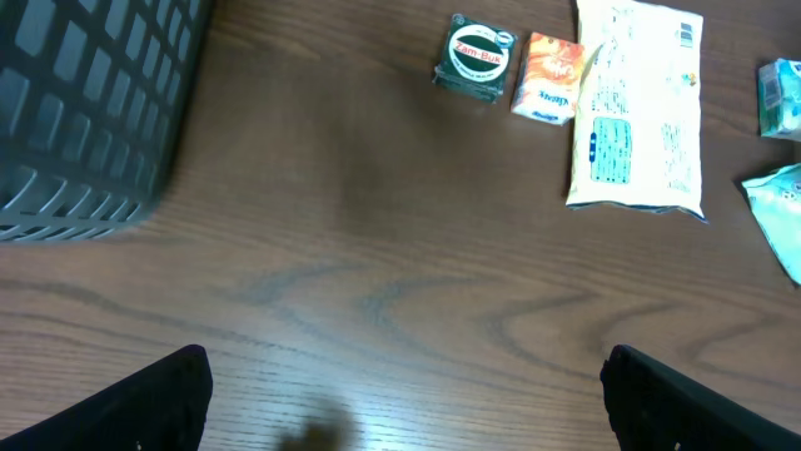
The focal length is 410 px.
Straight-line range from the fingertips to the barcode located at <685, 33>: 443 millimetres.
Depth-wise, along the approach, the packet located at <638, 112> lies in front of the fingers by 301 millimetres.
Relative to where the jaws point in the wrist view, the packet located at <638, 112> is 5 millimetres up.
